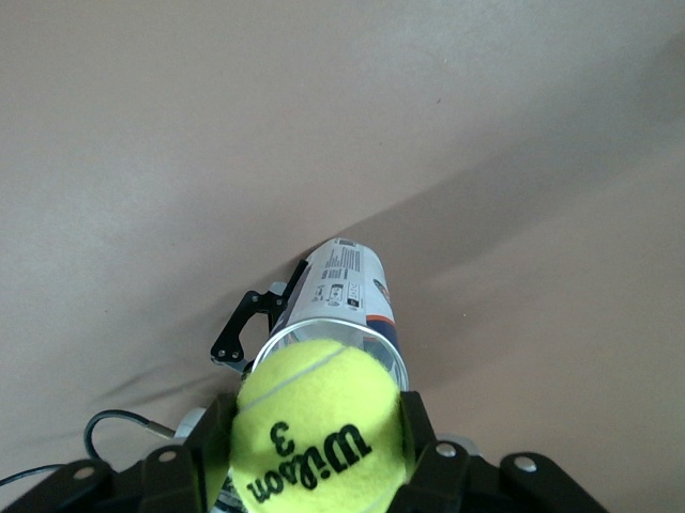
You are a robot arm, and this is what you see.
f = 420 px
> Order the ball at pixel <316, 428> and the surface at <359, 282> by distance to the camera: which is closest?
ball at pixel <316, 428>
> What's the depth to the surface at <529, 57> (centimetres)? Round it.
34
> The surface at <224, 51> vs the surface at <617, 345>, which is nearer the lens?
surface at <224, 51>
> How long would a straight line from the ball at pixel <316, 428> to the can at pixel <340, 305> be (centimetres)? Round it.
9
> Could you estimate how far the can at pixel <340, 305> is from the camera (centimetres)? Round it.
21
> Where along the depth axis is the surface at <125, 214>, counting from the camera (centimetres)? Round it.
37
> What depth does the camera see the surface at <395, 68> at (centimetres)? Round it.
35
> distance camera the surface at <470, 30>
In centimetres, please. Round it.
34
